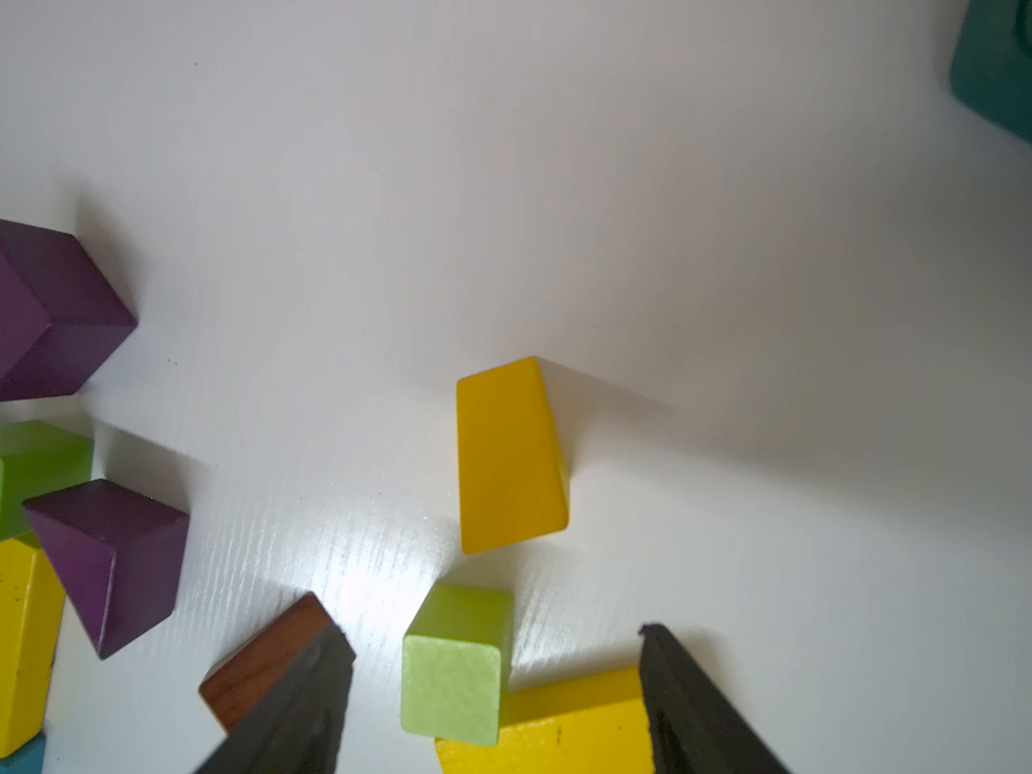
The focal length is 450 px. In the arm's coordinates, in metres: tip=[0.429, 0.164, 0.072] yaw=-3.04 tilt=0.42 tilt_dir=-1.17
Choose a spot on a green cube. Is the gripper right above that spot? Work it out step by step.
Green cube: at (460, 630)
Spot straight below the gripper: (513, 540)
Error right in the picture ≈ -0.014 m
Error up in the picture ≈ -0.018 m
Picture right, in the arm's axes = (cos(yaw), sin(yaw)) = (cos(-3.04), sin(-3.04)) = (-0.995, -0.101)
Picture up, in the arm's axes = (-sin(yaw), cos(yaw)) = (0.101, -0.995)
Move = error right × picture right + error up × picture up = -0.014 × (-0.995, -0.101) + (-0.018) × (0.101, -0.995) = (0.012, 0.019) m
Goal = tip + move = (0.429, 0.164) + (0.012, 0.019) = (0.441, 0.183) m
Length of the move = √(0.012² + 0.019²) = 0.022 m
Lined up (within 0.02 m)? 0.022 ≥ 0.02, so no
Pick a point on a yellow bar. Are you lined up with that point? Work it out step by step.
Yellow bar: at (514, 479)
Spot straight below the gripper: (513, 540)
Error right in the picture ≈ 0.003 m
Error up in the picture ≈ 0.028 m
Picture right, in the arm's axes = (cos(yaw), sin(yaw)) = (cos(-3.04), sin(-3.04)) = (-0.995, -0.101)
Picture up, in the arm's axes = (-sin(yaw), cos(yaw)) = (0.101, -0.995)
Move = error right × picture right + error up × picture up = 0.003 × (-0.995, -0.101) + 0.028 × (0.101, -0.995) = (0.000, -0.028) m
Goal = tip + move = (0.429, 0.164) + (0.000, -0.028) = (0.429, 0.136) m
Length of the move = √(0.000² + (-0.028)²) = 0.028 m
Lined up (within 0.02 m)? 0.028 ≥ 0.02, so no
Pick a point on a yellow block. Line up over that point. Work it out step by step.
Yellow block: at (15, 591)
Spot straight below the gripper: (513, 540)
Error right in the picture ≈ -0.193 m
Error up in the picture ≈ -0.026 m
Picture right, in the arm's axes = (cos(yaw), sin(yaw)) = (cos(-3.04), sin(-3.04)) = (-0.995, -0.101)
Picture up, in the arm's axes = (-sin(yaw), cos(yaw)) = (0.101, -0.995)
Move = error right × picture right + error up × picture up = -0.193 × (-0.995, -0.101) + (-0.026) × (0.101, -0.995) = (0.189, 0.045) m
Goal = tip + move = (0.429, 0.164) + (0.189, 0.045) = (0.618, 0.209) m
Length of the move = √(0.189² + 0.045²) = 0.194 m
Lined up before the move (within 0.02 m)? 0.194 ≥ 0.02, so no
